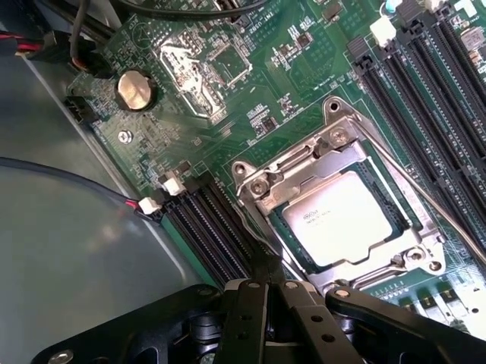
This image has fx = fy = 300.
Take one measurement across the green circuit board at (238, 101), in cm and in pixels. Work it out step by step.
Physical span ≈ 14.2 cm
Edges: (99, 116), (361, 88)
Apparent span = sqrt((361 - 99)^2 + (116 - 88)^2) = 263 px
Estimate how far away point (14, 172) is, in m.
0.128
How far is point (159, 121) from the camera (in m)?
0.165
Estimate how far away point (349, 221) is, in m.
0.146
